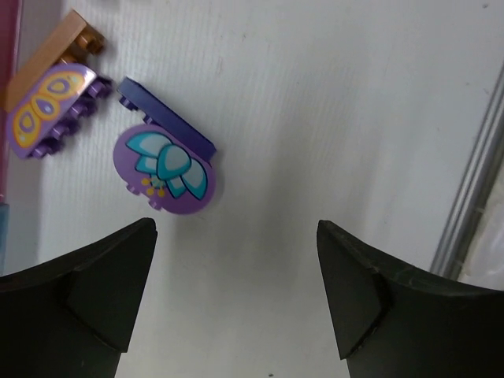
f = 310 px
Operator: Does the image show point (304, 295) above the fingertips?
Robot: No.
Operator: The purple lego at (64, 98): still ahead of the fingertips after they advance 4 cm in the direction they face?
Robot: yes
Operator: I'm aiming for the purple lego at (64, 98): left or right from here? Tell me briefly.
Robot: Left, as far as I can tell.
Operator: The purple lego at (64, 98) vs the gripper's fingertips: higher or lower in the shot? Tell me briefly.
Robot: In the shot, the purple lego at (64, 98) appears higher than the gripper's fingertips.
